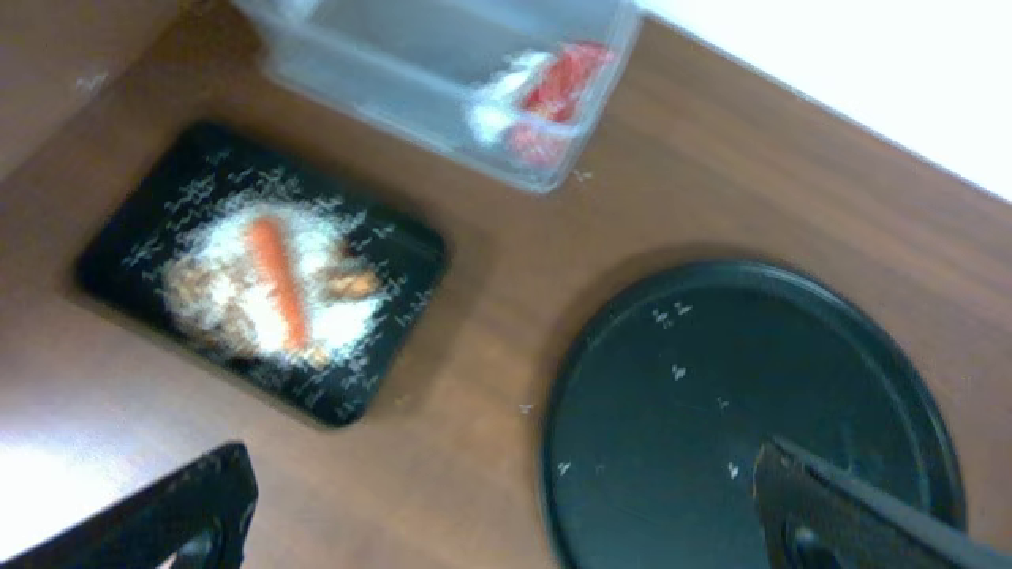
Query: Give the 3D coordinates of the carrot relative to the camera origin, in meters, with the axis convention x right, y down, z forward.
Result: (-0.207, -0.047, 0.436)
